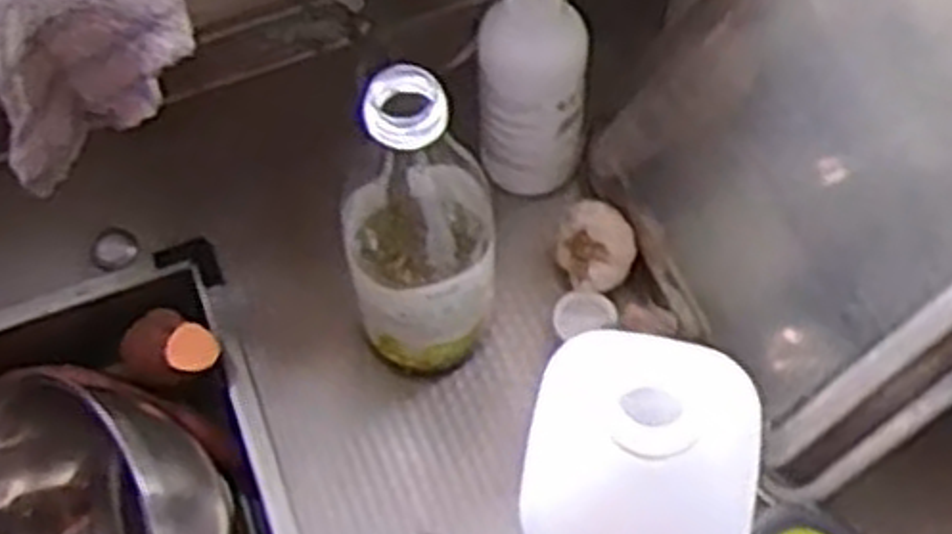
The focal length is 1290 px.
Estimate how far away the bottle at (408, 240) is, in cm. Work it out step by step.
Edges: (398, 64), (433, 377)
True span ≈ 18.2 cm
Apparent span = √((433 − 398)² + (377 − 64)²) = 315 px
Distance from the camera = focal length × true span / apparent span = 1290 × 18.2 / 315 = 74.5 cm
